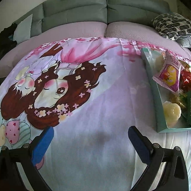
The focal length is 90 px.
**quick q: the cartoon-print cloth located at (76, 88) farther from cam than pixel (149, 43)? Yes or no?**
No.

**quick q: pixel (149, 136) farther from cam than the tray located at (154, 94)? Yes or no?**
No.

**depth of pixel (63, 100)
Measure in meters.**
Approx. 0.168 meters.

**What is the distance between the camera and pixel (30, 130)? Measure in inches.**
Approx. 5.2 inches.

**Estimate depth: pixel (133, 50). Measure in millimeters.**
Approx. 252 millimeters.

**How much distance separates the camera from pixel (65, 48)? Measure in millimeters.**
Approx. 275 millimeters.

